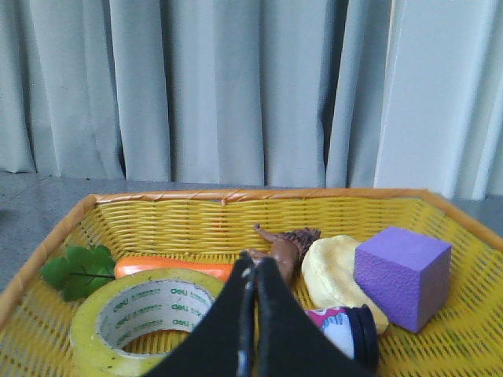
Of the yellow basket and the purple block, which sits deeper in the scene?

The yellow basket

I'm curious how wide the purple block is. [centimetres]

8.4 centimetres

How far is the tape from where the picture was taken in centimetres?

30.8 centimetres

